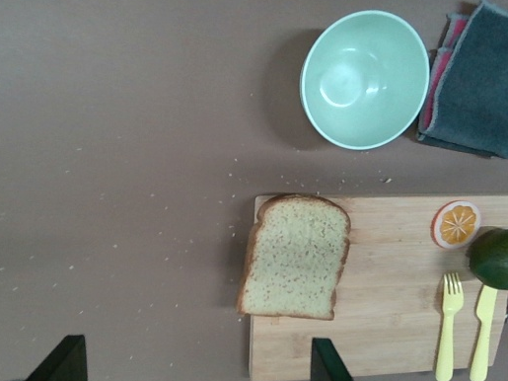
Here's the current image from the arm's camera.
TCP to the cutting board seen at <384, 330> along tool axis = 29 cm.
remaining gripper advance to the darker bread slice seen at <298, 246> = 24 cm.
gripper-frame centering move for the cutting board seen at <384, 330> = Right: 21 cm / down: 13 cm.
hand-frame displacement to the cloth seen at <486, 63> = Right: 28 cm / up: 18 cm / forward: 24 cm.
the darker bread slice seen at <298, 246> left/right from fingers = Right: 9 cm.
